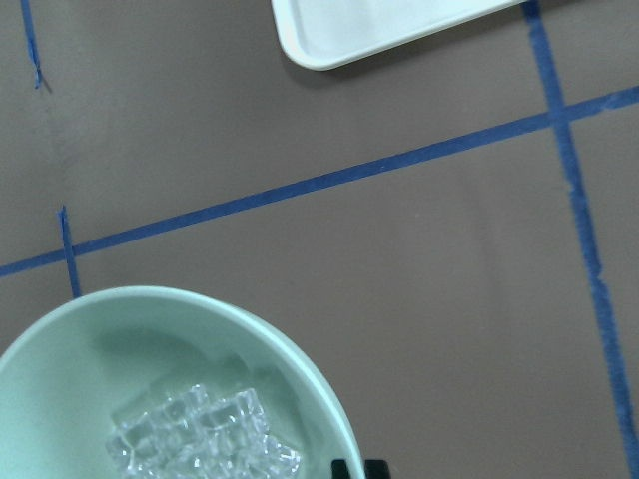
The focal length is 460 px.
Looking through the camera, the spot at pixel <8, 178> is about 434 millimetres away.
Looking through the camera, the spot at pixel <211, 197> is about 368 millimetres away.
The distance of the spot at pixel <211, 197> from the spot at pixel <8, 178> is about 219 millimetres.
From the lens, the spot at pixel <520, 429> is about 300 millimetres away.
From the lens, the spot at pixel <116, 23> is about 394 millimetres away.
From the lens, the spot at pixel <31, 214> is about 426 millimetres away.
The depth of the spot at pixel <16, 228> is 431 millimetres.
